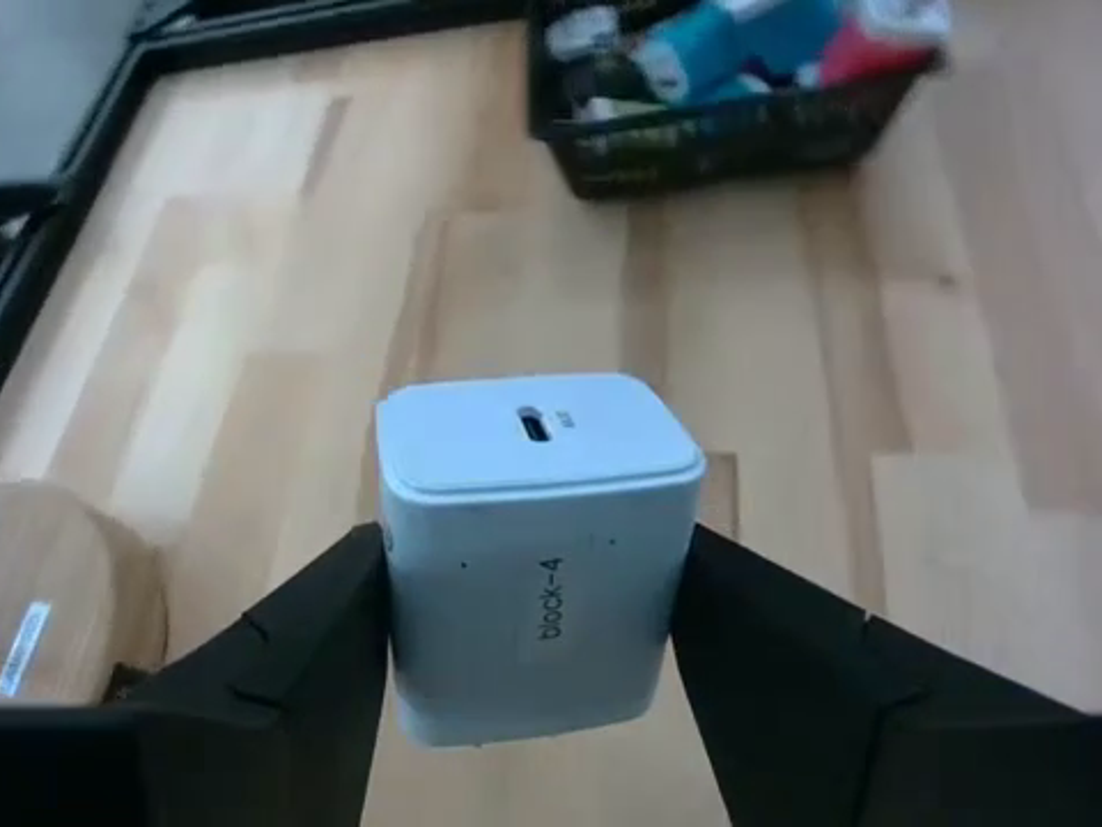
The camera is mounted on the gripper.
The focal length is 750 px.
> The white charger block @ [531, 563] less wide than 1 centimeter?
no
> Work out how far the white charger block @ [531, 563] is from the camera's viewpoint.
It's roughly 86 millimeters from the lens.
